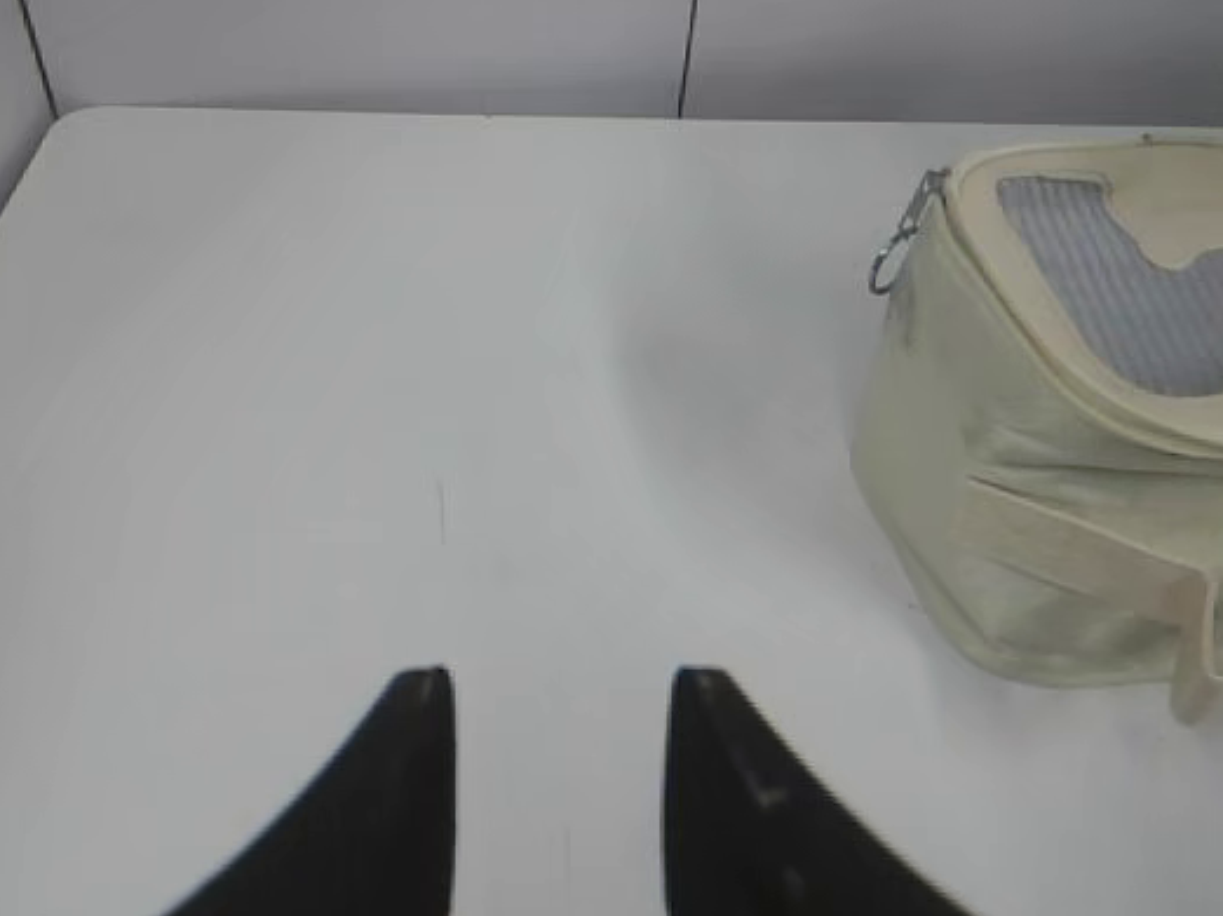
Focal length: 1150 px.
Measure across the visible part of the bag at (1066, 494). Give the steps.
True span ≈ 17.2 cm
Edges: (1066, 144), (1066, 686)
Span in pixels = 686 - 144 = 542 px
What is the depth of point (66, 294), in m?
0.499
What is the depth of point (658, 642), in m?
0.385
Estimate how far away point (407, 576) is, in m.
0.400
